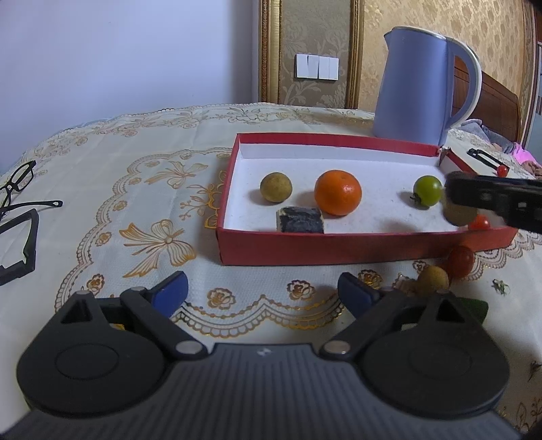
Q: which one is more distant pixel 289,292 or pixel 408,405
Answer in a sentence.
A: Of pixel 289,292 and pixel 408,405, the camera is farther from pixel 289,292.
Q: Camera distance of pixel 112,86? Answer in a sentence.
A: The camera sees pixel 112,86 at a depth of 69 cm.
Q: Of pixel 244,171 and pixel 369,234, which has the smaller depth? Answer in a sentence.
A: In the comparison between pixel 244,171 and pixel 369,234, the closer to the camera is pixel 369,234.
